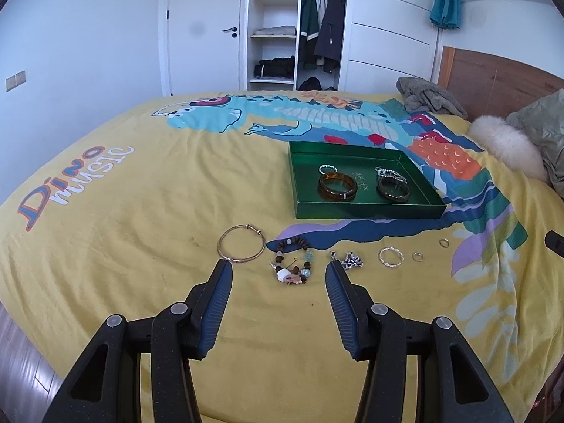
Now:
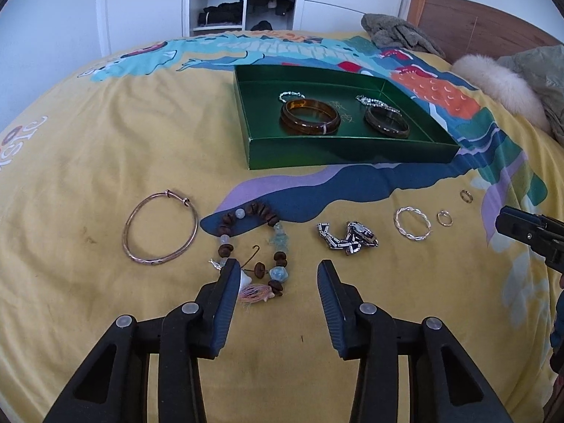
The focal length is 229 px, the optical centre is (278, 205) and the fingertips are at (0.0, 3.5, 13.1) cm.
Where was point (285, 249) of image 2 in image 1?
[310, 261]
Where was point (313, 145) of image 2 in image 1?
[335, 207]
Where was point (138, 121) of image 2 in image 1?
[221, 175]
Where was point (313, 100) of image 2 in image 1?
[341, 173]
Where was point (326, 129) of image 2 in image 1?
[346, 196]
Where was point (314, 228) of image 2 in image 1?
[328, 253]
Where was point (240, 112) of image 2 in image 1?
[292, 180]
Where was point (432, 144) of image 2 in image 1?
[424, 206]
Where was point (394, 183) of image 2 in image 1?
[385, 232]
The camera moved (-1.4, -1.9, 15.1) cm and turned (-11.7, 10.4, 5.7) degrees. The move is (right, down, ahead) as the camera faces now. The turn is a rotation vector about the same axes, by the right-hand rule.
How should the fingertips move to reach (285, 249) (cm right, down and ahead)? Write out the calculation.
In image 1: (310, 261)
Lens distortion: too large to triangulate
Depth by eye ≈ 16.3 cm
Right of the camera = (x - centre x) × depth / focal length = (285 - 278) × 16.3 / 229 = 0.5 cm
Down from the camera = (y - centre y) × depth / focal length = (249 - 205) × 16.3 / 229 = 3.1 cm
Offset = (right, down, depth) - fingertips = (0.5, 3.1, 16.3) - (0.0, 3.5, 13.1) = (0.5, -0.4, 3.2) cm
Would closing now pinch that exact spot? no
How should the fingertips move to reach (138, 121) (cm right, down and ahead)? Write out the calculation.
In image 1: (221, 175)
Lens distortion: too large to triangulate
Depth by eye ≈ 24.7 cm
Right of the camera ≈ -18.7 cm
Down from the camera ≈ -11.1 cm
Offset = (right, down, depth) - fingertips = (-18.7, -11.1, 24.7) - (0.0, 3.5, 13.1) = (-18.7, -14.6, 11.6) cm
Would closing now pinch that exact spot? no
